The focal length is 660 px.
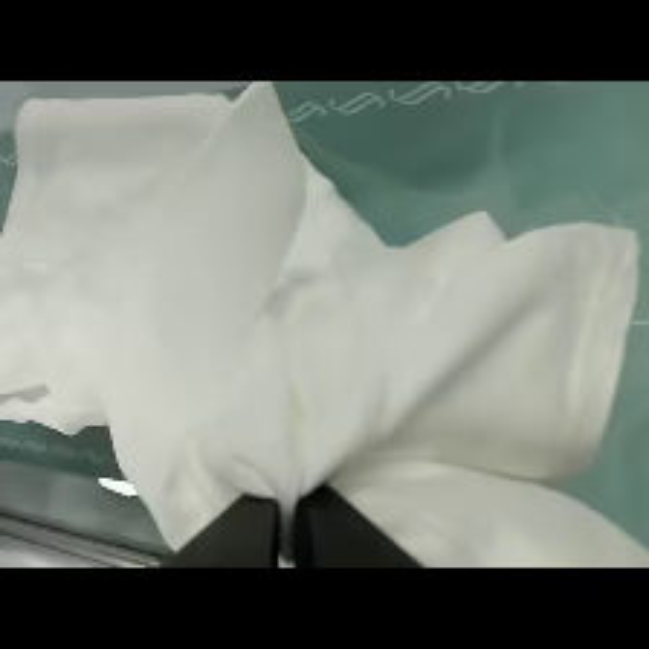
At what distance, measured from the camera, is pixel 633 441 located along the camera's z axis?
1.067ft

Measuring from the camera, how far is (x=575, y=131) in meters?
0.311

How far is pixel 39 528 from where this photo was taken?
584mm

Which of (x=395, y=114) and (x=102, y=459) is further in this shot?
(x=102, y=459)

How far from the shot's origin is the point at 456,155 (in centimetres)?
34.2

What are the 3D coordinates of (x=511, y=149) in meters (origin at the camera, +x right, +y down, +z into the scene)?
(0.113, -0.104, 0.327)

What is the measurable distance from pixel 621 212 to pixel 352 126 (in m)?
0.145

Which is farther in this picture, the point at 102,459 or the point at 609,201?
the point at 102,459

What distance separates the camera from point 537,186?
0.325 meters

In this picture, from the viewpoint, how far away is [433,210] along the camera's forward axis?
1.164 ft

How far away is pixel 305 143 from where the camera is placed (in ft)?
1.256

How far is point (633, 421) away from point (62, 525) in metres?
0.452

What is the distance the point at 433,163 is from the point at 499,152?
34 mm

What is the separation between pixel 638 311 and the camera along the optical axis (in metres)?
0.313

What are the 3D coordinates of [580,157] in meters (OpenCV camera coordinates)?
(0.140, -0.095, 0.312)

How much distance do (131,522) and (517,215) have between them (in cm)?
37.0

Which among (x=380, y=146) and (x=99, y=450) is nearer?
(x=380, y=146)

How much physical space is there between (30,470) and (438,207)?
416 millimetres

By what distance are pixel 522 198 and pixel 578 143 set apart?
3.4cm

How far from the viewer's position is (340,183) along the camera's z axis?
378 mm

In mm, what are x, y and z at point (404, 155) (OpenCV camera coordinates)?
(66, -111, 356)
